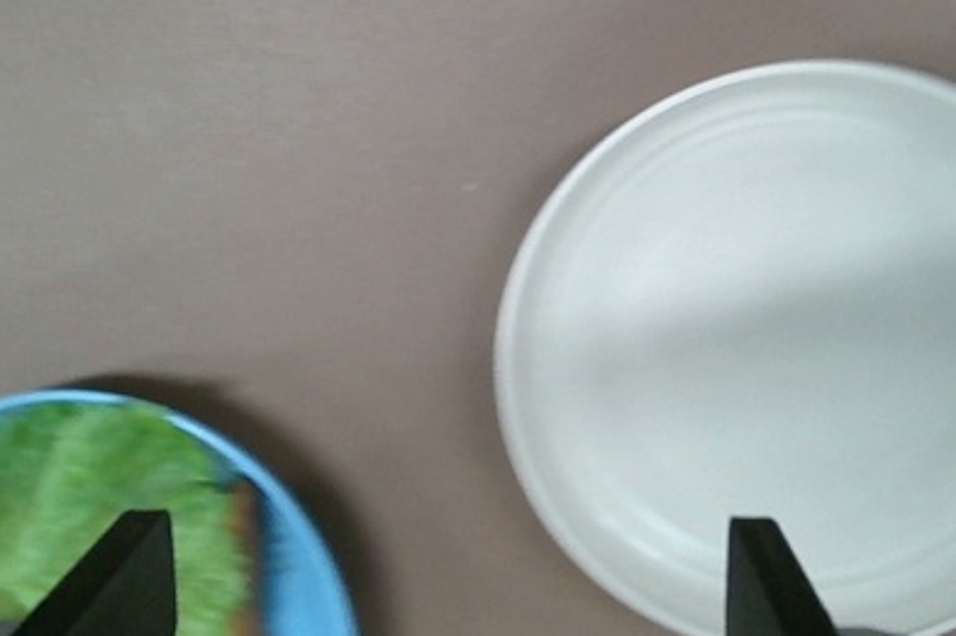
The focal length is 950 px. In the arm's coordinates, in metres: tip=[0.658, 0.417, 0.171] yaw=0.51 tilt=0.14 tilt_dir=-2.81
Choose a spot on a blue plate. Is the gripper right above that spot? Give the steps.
Blue plate: at (308, 617)
Spot straight below the gripper: (551, 327)
Gap right in the picture ≈ -0.093 m
Gap up in the picture ≈ -0.115 m
Picture right, in the arm's axes = (cos(yaw), sin(yaw)) = (cos(0.51), sin(0.51)) = (0.873, 0.488)
Picture up, in the arm's axes = (-sin(yaw), cos(yaw)) = (-0.488, 0.873)
Move = gap right * picture right + gap up * picture up = -0.093 * (0.873, 0.488) + (-0.115) * (-0.488, 0.873) = (-0.025, -0.146) m
Goal = tip + move = (0.658, 0.417) + (-0.025, -0.146) = (0.633, 0.271) m
Distance to move = sqrt((-0.025)^2 + (-0.146)^2) = 0.148 m
Lined up (within 0.02 m)? 0.148 >= 0.02, so no
